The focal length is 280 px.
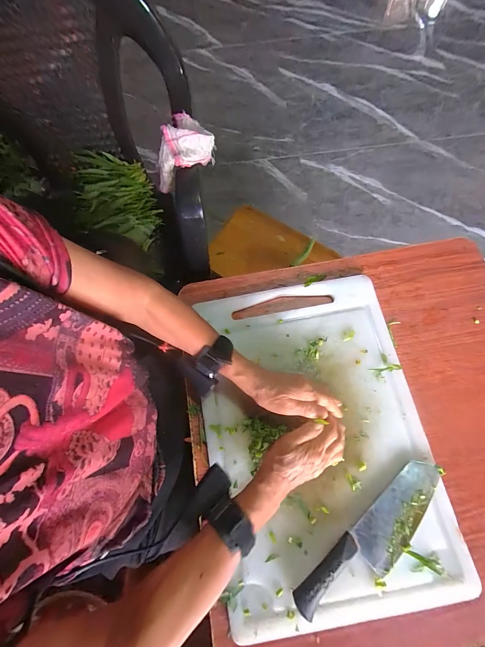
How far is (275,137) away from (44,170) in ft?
3.08

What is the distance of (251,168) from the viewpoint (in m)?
1.20

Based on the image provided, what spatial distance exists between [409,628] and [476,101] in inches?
73.78

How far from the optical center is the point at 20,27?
0.47 meters

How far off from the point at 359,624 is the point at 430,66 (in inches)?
78.75

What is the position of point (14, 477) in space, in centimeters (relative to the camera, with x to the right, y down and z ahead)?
(-16.2, 10.9, 20.2)

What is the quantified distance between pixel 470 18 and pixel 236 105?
1327 mm

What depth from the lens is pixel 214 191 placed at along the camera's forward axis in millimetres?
1155

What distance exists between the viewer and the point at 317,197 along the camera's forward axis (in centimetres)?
116.9

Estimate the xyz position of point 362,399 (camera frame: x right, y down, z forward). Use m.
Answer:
(0.198, 0.126, 0.468)

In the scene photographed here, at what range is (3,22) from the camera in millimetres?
461

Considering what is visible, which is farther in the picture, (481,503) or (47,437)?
(481,503)

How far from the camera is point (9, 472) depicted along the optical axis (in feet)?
0.65

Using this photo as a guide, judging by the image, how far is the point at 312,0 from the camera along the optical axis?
4.418 feet

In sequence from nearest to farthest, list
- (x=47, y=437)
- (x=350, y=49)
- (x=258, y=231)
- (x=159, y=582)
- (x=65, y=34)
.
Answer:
(x=47, y=437)
(x=159, y=582)
(x=65, y=34)
(x=258, y=231)
(x=350, y=49)

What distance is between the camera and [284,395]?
1.267 feet

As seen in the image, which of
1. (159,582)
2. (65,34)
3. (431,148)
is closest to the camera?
(159,582)

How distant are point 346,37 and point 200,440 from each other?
6.333 ft

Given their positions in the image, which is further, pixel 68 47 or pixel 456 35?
pixel 456 35

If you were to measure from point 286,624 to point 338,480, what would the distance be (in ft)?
0.64

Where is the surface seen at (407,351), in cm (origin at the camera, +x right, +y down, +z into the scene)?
(29.5, 4.9, 50.6)

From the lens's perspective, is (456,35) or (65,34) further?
(456,35)

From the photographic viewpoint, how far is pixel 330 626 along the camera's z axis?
0.38 m
